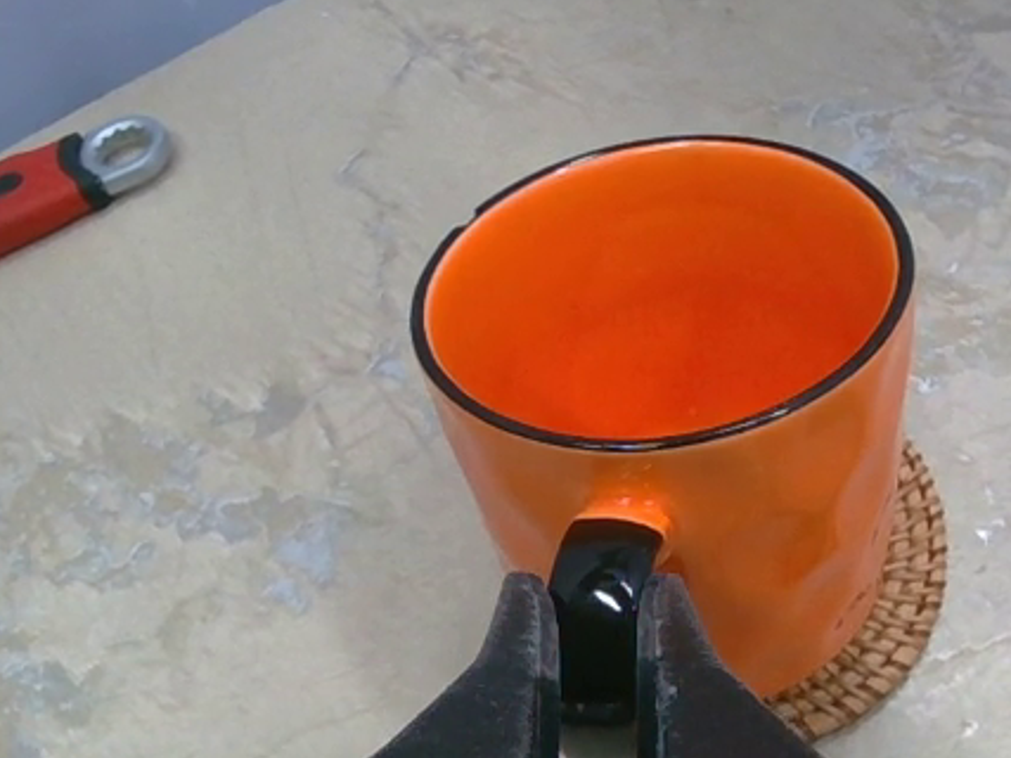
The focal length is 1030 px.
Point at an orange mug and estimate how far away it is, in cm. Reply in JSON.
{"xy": [666, 330], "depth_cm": 22.9}
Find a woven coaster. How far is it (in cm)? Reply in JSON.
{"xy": [863, 676], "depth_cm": 23.3}
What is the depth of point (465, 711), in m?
0.097
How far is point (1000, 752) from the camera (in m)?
0.225
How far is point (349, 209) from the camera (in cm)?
33.9
